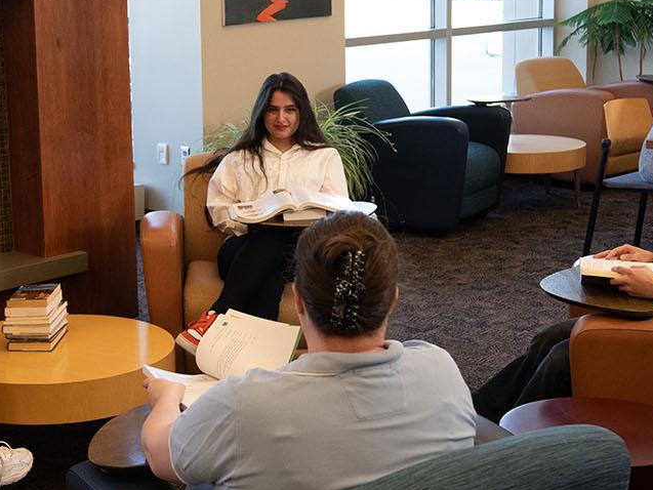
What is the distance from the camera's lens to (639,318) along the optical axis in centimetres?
314

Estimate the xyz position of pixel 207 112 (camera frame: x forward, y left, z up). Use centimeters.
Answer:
(651, 62, 69)

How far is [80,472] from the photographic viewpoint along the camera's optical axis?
2427 mm

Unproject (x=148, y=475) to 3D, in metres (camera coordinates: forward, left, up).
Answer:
(2.37, 0.34, -0.43)

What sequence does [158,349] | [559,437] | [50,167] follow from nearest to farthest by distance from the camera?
[559,437]
[158,349]
[50,167]

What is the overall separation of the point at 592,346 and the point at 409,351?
3.55 ft

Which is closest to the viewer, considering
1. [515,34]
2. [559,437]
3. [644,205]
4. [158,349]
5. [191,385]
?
[559,437]

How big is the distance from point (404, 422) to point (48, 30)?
110 inches

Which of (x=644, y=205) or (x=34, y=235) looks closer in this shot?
(x=34, y=235)

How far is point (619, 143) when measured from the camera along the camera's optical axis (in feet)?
21.6

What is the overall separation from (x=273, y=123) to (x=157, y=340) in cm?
112

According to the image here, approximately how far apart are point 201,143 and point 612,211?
8.43 ft

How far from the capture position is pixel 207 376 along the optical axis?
301 centimetres

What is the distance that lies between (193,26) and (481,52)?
2.88 m

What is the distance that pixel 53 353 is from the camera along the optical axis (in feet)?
12.2

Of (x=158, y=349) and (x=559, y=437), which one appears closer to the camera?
(x=559, y=437)

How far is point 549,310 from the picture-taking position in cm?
549

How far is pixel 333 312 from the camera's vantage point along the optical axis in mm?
2036

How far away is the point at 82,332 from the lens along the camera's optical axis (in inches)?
156

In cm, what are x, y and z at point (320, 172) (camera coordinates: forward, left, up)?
(467, 2, 27)

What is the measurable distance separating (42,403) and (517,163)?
4265mm

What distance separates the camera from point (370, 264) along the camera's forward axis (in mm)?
2076

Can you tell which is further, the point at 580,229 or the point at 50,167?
the point at 580,229
